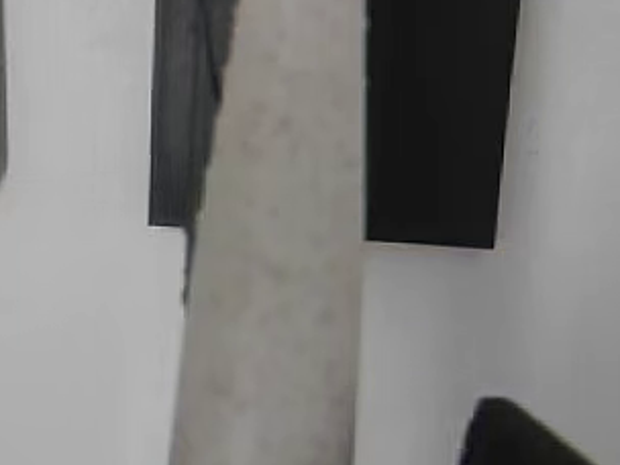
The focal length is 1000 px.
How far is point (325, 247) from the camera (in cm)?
9.2
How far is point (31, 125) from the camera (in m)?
0.232
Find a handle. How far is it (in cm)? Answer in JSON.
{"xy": [274, 237], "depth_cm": 9.1}
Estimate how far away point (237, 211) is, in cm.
9.2
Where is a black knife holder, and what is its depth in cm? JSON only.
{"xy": [447, 33], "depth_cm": 21.1}
